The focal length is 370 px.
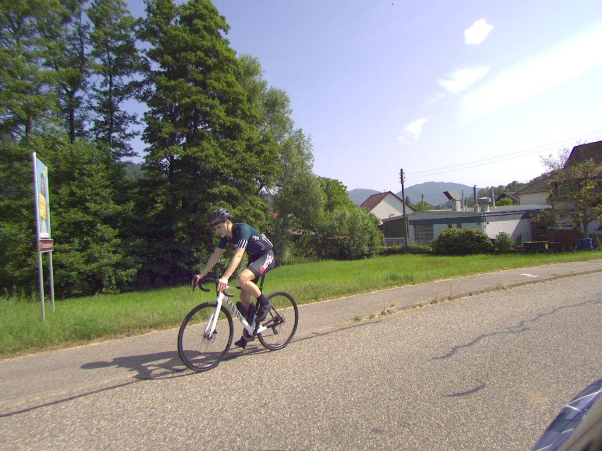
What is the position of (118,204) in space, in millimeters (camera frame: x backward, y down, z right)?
(-24304, -1372, -12260)

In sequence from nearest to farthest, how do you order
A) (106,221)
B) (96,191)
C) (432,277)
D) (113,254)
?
(432,277) < (96,191) < (113,254) < (106,221)

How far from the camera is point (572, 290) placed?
8867 mm

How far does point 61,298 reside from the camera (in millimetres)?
21021

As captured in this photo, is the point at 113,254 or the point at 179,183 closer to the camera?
the point at 113,254

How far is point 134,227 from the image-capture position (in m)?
23.3

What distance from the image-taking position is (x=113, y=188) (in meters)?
23.3

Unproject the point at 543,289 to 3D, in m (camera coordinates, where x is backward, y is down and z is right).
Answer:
(-8.93, 1.40, 5.54)

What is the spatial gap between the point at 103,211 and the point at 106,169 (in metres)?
2.57

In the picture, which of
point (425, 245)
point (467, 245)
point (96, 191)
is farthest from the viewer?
point (425, 245)

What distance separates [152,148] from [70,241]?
7.59 meters

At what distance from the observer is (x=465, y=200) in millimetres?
51318

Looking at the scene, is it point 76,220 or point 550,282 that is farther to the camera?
point 76,220

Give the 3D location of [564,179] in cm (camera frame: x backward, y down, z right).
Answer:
(-3612, -414, 2426)

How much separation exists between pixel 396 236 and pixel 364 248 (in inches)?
589

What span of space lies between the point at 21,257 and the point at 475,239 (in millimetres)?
38069

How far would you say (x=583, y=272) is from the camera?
11651mm

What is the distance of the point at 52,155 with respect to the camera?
72.8 ft

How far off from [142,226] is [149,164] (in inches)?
170

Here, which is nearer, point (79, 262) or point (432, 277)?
point (432, 277)

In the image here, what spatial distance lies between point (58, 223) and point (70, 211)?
0.95 meters

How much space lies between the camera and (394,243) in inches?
1932

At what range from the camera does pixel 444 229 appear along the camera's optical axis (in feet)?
138
